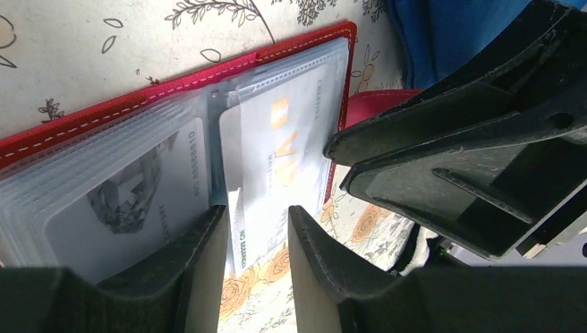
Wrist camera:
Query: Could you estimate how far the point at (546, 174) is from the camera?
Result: Roughly 16cm.
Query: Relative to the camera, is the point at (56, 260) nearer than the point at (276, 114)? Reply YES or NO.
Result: YES.
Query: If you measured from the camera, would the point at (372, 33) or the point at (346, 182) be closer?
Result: The point at (346, 182).
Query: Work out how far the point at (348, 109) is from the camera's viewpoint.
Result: Roughly 20cm.
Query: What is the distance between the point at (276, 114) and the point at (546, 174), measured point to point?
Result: Roughly 11cm.
